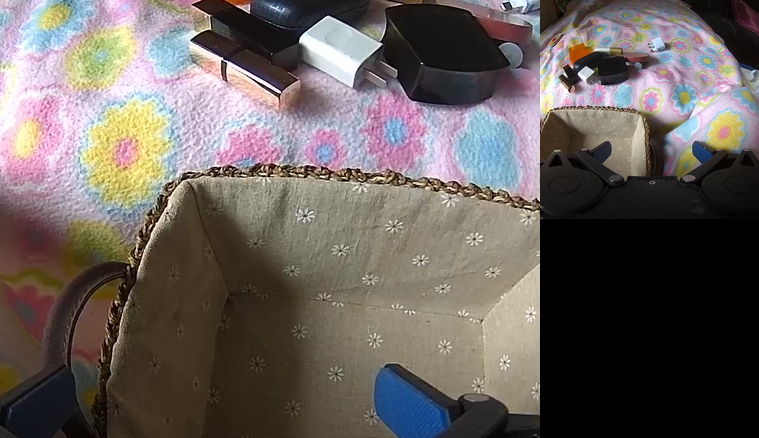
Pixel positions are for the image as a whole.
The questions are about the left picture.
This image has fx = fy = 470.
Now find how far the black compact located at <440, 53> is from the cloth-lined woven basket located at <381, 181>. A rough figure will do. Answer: 84 millimetres
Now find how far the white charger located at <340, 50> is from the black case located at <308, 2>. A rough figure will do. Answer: 45 millimetres
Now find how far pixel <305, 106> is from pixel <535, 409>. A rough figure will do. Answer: 211 millimetres
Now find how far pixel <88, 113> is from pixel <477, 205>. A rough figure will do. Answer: 216 millimetres
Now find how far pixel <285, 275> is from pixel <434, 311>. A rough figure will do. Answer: 99 millimetres
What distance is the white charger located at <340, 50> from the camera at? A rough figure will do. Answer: 242 millimetres
